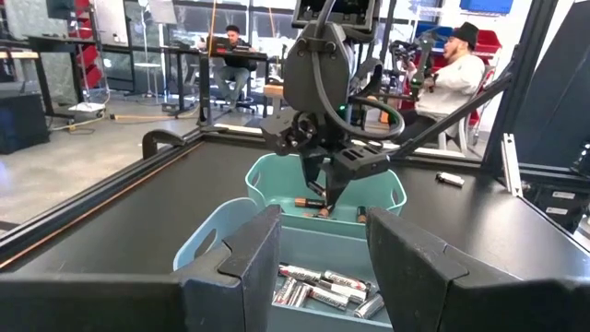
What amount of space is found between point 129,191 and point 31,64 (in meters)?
3.817

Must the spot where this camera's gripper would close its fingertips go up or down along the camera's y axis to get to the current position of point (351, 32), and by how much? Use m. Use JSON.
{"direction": "up", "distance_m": 0.149}

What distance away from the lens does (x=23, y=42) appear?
3057 mm

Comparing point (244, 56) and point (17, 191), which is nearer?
point (17, 191)

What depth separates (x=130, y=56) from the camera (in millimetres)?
3869

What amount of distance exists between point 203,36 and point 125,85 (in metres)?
1.348

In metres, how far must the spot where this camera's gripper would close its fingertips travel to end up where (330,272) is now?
0.248

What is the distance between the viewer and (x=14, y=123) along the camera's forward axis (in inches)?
100.24

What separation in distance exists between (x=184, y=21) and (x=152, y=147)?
139.59 inches

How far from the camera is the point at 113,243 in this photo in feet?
1.286

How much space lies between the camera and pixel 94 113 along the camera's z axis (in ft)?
11.650

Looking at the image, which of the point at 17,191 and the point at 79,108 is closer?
the point at 17,191

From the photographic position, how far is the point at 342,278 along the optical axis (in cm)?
32.6

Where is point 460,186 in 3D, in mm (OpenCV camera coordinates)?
(379, 40, 691)

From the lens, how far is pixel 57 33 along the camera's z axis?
341.4 cm

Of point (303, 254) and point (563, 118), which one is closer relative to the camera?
point (303, 254)

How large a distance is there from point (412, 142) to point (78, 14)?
423.2 centimetres

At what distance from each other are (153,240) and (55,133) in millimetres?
3630

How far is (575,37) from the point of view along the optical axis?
0.812 meters

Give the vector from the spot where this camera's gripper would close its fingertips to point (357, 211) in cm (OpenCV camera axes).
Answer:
(8.8, 5.0, 38.4)

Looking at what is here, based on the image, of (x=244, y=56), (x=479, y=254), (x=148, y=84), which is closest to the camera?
(x=479, y=254)

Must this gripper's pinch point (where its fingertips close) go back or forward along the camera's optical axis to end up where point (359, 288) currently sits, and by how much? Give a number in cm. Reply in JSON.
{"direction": "forward", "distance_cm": 20.5}

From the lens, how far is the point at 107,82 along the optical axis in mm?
4034

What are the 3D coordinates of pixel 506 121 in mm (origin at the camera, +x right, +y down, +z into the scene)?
(521, -120, 738)

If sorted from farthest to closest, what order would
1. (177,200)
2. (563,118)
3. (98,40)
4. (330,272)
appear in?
(98,40)
(563,118)
(177,200)
(330,272)

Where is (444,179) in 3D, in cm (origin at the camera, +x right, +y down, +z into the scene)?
(35.0, 2.3, 70.8)

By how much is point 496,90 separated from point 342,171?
1.996 feet
